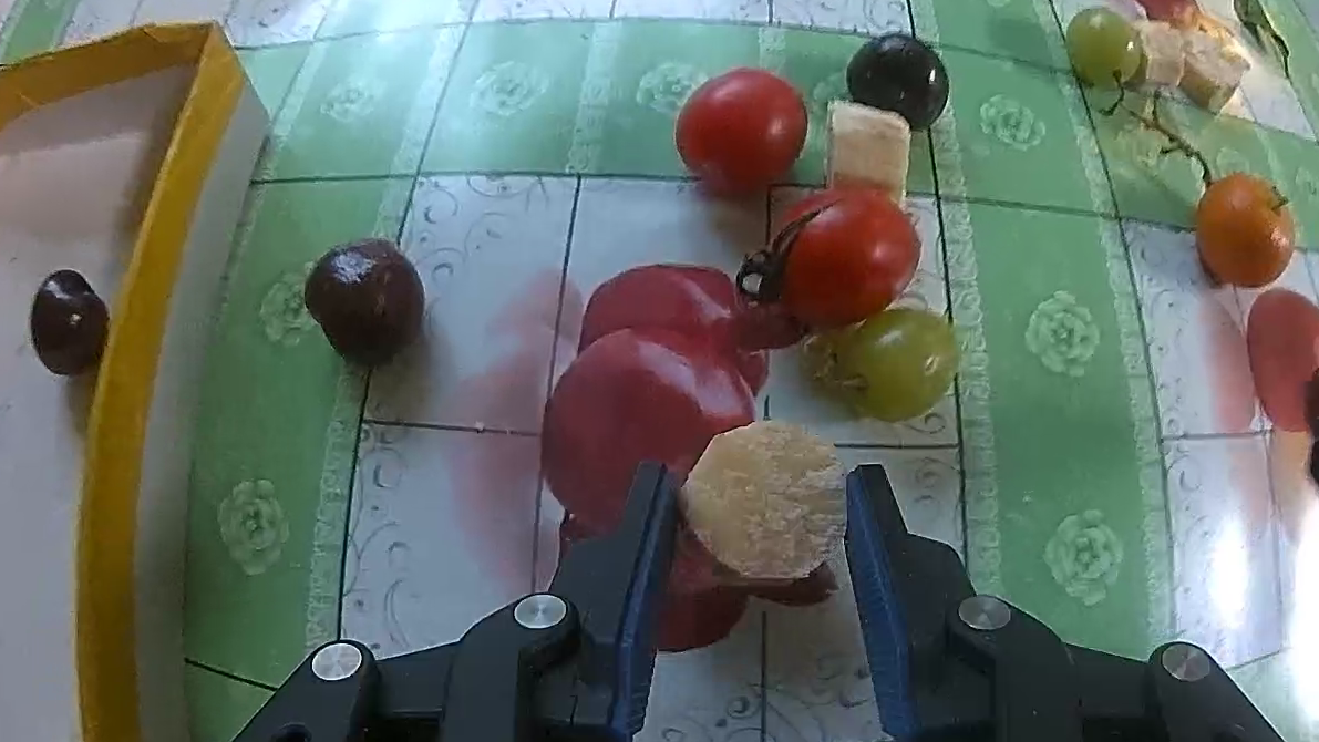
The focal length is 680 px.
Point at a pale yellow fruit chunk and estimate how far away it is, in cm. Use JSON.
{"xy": [762, 498], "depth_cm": 11.7}
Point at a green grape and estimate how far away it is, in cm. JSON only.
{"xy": [1106, 53], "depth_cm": 19.2}
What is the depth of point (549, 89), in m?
0.181
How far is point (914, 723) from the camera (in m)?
0.068
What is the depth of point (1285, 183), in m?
0.209
